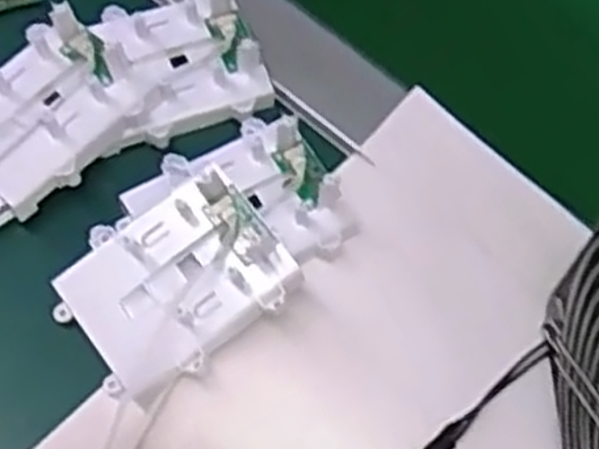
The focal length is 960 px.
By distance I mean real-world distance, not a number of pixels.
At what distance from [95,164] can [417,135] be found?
0.139 metres

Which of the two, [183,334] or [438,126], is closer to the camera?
[183,334]

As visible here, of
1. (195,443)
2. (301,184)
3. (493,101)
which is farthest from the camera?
(493,101)

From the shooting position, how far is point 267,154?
1.335 feet

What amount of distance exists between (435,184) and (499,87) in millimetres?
224

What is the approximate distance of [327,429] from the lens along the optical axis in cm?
36.5

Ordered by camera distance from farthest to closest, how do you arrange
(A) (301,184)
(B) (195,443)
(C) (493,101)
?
(C) (493,101)
(A) (301,184)
(B) (195,443)

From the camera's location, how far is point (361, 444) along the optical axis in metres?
0.364

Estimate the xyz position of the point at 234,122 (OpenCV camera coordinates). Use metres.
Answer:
(-0.028, -0.044, 0.423)

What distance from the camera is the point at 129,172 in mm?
409

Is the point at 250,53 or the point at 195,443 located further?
the point at 250,53

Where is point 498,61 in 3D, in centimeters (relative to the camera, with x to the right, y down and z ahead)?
(12.5, -10.2, 61.1)

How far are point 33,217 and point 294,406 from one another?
0.131 metres

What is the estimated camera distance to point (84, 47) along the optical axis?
41.5 centimetres

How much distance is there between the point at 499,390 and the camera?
0.381m

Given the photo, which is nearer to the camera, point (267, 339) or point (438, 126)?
point (267, 339)

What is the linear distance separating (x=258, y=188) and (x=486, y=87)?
26.8 cm

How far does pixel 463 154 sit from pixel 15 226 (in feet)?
0.622

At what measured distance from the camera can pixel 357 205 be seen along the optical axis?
0.420m

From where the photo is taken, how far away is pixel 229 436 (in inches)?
14.19

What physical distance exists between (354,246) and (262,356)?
67mm

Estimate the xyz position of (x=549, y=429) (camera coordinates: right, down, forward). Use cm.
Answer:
(9.9, 8.1, 37.7)

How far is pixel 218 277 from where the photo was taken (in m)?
0.361
